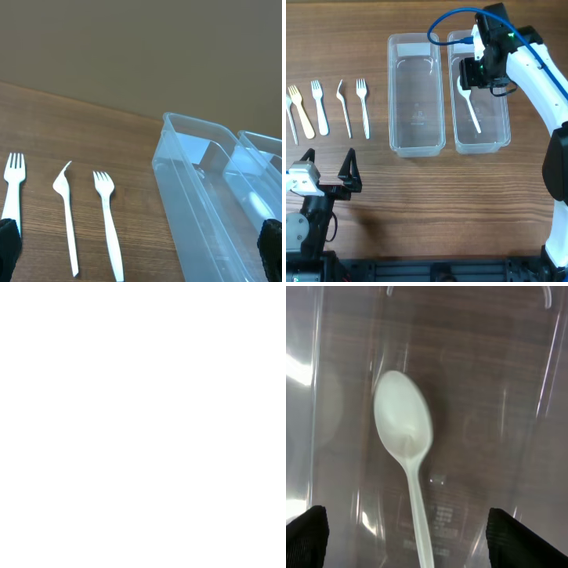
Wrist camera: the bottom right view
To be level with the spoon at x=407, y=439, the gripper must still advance 3in.
